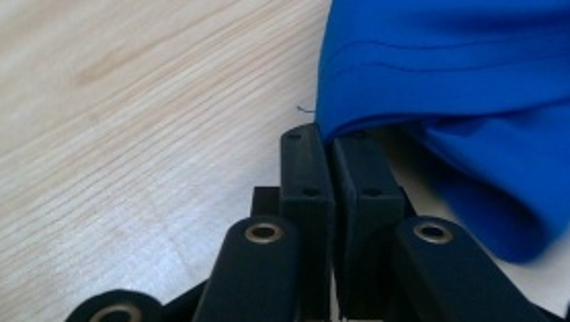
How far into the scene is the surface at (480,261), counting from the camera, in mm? ~66 millimeters
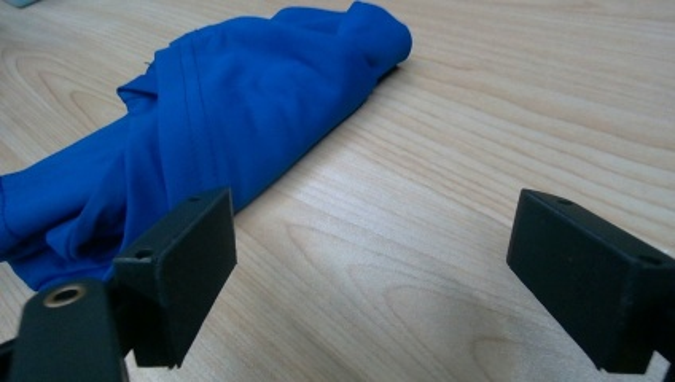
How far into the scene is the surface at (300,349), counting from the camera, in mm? ~108 millimeters
